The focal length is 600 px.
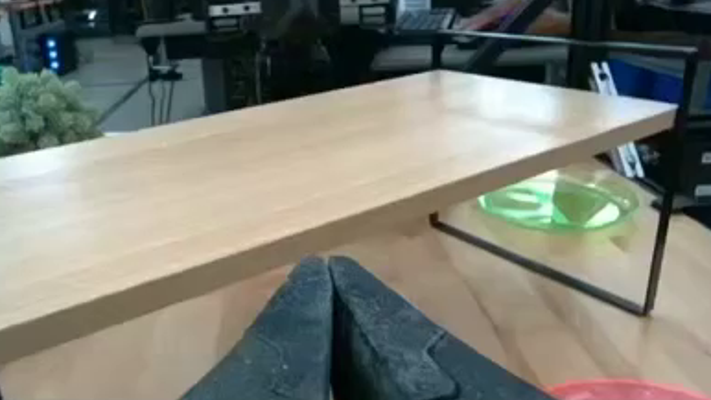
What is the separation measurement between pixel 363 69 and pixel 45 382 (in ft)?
2.72

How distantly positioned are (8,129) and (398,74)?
673 mm

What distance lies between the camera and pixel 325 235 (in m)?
0.24

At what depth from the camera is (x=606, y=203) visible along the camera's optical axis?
1.996 ft

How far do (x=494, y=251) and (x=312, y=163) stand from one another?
271 mm

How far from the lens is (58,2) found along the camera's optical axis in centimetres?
471.4

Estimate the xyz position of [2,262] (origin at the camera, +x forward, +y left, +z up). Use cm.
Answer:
(20.5, 13.0, -2.3)

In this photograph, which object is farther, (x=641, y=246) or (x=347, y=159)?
(x=641, y=246)

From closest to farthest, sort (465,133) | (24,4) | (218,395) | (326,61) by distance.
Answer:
(218,395)
(465,133)
(326,61)
(24,4)

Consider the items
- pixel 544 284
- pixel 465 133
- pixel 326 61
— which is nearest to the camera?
pixel 465 133

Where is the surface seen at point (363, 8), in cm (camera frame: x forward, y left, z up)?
(57.9, -0.6, 18.5)

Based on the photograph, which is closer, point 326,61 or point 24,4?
point 326,61

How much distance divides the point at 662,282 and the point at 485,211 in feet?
0.57

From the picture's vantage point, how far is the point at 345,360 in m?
0.09

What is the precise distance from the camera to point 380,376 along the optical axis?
0.07 m

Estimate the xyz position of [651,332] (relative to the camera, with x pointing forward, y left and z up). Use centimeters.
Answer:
(42.0, -19.2, -8.7)

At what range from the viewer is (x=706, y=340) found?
41.2 centimetres

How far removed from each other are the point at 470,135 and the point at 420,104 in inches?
3.43

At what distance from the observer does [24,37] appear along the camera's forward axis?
16.067 feet

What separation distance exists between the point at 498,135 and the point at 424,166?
0.07m

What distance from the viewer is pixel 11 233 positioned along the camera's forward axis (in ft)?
0.75

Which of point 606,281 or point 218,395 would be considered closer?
point 218,395

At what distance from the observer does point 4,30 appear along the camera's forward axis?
488.1 cm
